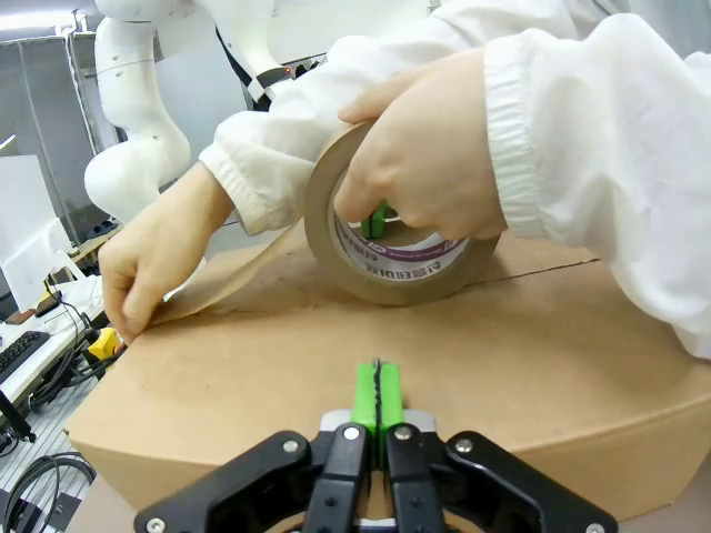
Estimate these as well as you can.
Query: I'd like the distance from the camera to the point at [541, 259]. Round it.
Result: Somewhere near 24 cm.
Query: the point at [102, 488] vs the point at [288, 60], which is further away
Result: It's the point at [288, 60].
Query: depth of the point at [189, 86]
Round it.
Result: 347 cm.
Query: Could you figure out which of the point at [44, 178] and the point at [63, 352] is farther away?
Result: The point at [44, 178] is further away.
Query: Guess how far the point at [566, 282] is from the lens. Round it.
Result: 21 cm.
Query: Checking: how far is the point at [566, 282] from the point at [63, 352]? Round it.
Result: roughly 95 cm
Query: How much distance lies between the point at [44, 178] and the point at [189, 86], point to point? Round it.
Result: 176 cm or so.
